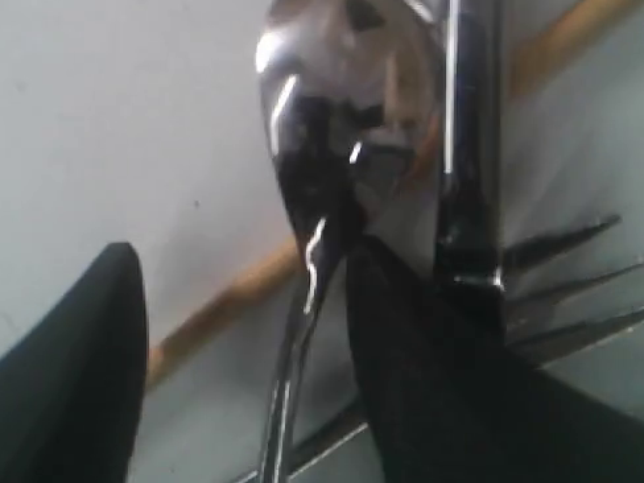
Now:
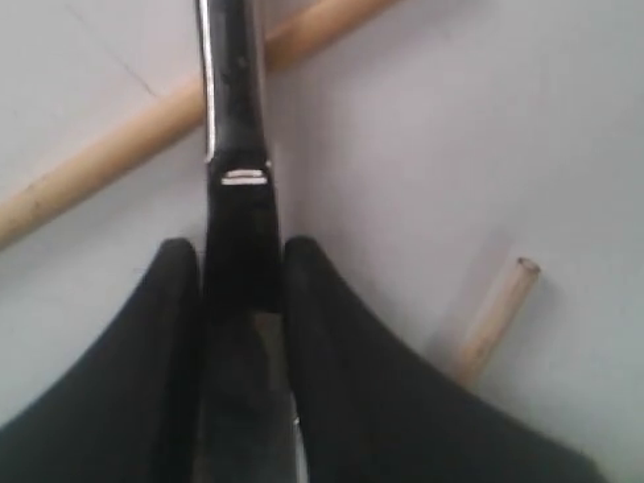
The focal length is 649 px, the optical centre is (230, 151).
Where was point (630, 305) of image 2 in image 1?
out of view
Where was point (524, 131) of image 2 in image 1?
out of view
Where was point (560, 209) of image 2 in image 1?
out of view
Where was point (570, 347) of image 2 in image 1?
out of view
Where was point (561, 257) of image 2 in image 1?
out of view
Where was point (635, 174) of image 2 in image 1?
out of view
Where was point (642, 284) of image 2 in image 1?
out of view
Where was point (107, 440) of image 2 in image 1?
on the gripper
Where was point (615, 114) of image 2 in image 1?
out of view
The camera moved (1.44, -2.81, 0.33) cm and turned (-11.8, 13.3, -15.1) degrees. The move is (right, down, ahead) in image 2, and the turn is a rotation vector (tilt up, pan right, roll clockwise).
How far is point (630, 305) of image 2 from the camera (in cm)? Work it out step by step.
Same point in image 1: out of view, so can't triangulate
Depth ≈ 13.3 cm
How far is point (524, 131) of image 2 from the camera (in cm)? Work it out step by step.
Same point in image 1: out of view, so can't triangulate
Depth ≈ 12.2 cm
